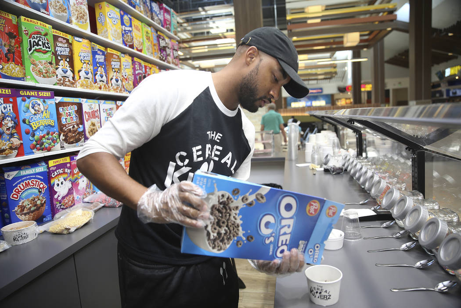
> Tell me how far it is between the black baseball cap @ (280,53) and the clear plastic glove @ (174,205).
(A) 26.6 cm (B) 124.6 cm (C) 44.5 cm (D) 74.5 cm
C
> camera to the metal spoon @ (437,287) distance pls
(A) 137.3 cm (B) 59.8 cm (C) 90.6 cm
C
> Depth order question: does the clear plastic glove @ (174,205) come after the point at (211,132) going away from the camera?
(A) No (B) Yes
A
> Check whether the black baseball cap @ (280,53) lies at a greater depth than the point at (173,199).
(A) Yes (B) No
A
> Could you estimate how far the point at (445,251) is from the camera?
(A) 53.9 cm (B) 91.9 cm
B
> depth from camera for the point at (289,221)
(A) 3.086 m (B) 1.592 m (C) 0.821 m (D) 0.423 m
C
